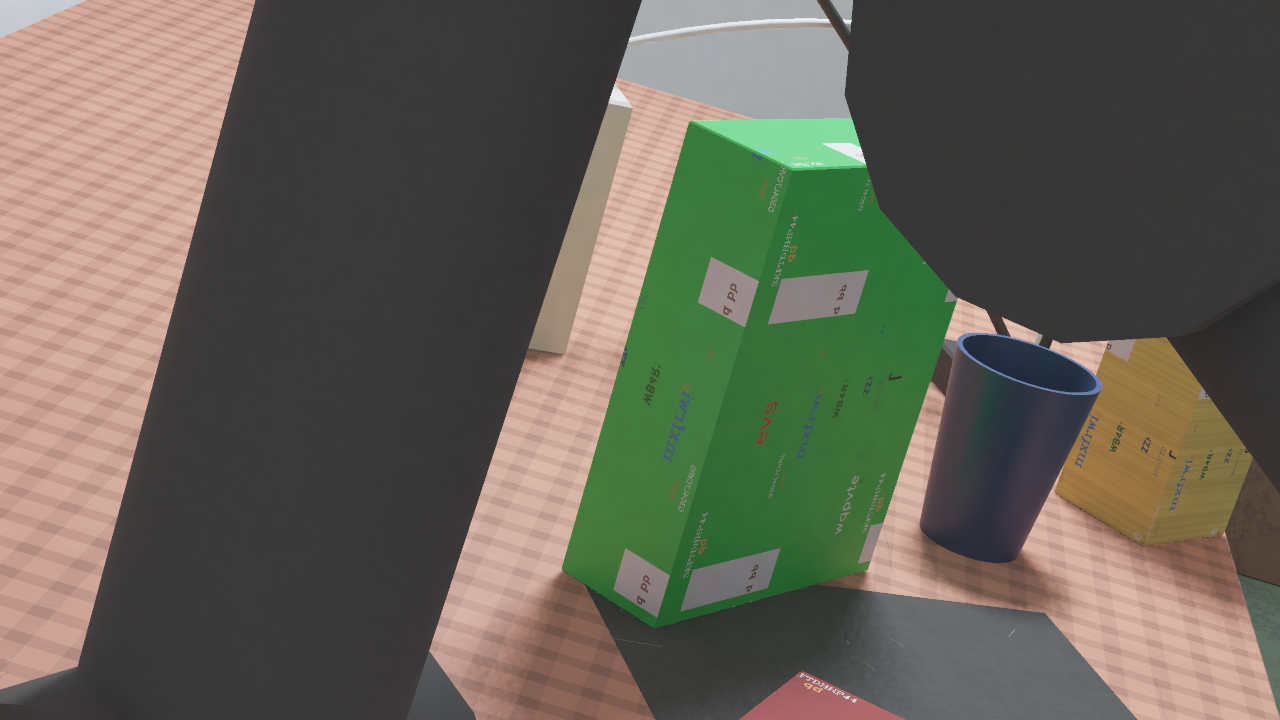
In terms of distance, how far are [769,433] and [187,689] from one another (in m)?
0.609

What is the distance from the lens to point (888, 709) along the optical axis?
1.019 m

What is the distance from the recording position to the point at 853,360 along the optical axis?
106.2cm

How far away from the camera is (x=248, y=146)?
0.415 meters

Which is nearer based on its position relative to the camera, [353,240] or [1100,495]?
[353,240]

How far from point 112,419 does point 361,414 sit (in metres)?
0.691

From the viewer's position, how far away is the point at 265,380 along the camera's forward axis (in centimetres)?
42.0

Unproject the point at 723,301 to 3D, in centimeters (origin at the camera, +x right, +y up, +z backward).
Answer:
(3.5, 2.4, -99.0)

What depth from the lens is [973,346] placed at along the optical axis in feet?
4.023

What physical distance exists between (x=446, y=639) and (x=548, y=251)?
56.0 centimetres

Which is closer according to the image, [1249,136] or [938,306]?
[1249,136]

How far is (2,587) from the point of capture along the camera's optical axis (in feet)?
2.988

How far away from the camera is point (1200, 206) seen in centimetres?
35.2

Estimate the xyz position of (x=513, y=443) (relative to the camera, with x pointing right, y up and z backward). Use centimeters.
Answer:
(-6.3, -4.2, -118.9)

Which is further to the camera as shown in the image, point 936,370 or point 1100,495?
point 936,370

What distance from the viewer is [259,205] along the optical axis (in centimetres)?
41.5

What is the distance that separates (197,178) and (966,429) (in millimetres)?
530
